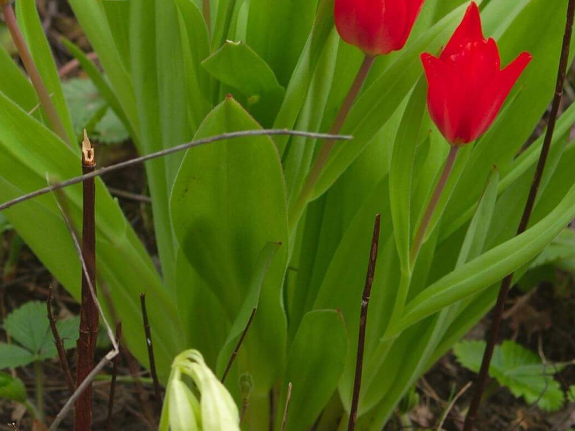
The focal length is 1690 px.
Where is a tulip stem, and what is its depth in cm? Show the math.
Pixel: (328, 142)
Edges: (289, 227), (370, 56)
Span in the image = √((370 − 289)² + (227 − 56)²) = 189 px
Actual span ≈ 6.3 cm
Distance = focal length × actual span ÷ span in the image = 1690 × 6.3 ÷ 189 = 56.3 cm
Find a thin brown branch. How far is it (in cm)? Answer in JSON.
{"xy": [352, 414], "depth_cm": 54.4}
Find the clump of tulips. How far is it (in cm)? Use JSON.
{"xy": [281, 51], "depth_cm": 59.1}
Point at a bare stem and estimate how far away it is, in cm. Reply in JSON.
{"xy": [86, 360], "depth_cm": 54.0}
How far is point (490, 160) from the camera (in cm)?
61.8
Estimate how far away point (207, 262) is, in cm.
58.2
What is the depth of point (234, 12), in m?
0.591
